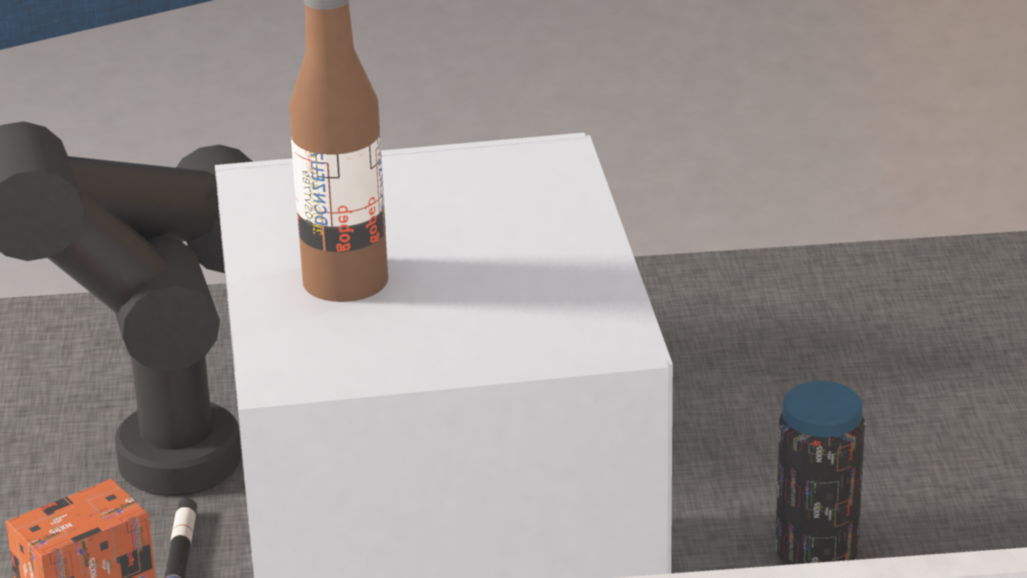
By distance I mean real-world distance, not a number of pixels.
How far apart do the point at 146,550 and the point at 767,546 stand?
1.732 feet

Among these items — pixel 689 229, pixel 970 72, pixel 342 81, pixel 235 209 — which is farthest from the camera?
pixel 970 72

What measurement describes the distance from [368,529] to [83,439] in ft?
2.08

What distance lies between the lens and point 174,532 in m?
2.19

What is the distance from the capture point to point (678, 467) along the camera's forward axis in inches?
89.82

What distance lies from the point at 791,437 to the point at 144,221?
0.57m

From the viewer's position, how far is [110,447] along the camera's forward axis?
7.640 ft

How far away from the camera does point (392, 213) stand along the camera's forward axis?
192.9 cm

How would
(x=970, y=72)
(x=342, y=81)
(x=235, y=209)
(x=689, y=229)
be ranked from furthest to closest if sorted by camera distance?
(x=970, y=72)
(x=689, y=229)
(x=235, y=209)
(x=342, y=81)

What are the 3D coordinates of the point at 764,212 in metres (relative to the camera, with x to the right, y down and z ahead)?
(0.422, -0.129, 4.457)

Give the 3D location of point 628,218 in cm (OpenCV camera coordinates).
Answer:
(19.3, -11.8, 444.9)

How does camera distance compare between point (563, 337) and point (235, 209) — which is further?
point (235, 209)

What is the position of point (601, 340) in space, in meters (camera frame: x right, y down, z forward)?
(0.059, 0.035, 1.774)

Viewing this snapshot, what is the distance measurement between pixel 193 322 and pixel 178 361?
0.04 m

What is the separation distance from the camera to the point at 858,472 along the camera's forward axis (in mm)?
2107

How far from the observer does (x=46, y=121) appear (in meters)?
4.81

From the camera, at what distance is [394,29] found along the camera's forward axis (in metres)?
5.10

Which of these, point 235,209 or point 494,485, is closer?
point 494,485

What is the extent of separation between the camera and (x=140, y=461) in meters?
2.25

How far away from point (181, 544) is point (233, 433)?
0.14m

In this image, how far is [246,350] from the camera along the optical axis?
69.86 inches

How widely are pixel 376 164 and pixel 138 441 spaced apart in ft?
1.90

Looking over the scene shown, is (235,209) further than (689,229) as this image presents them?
No
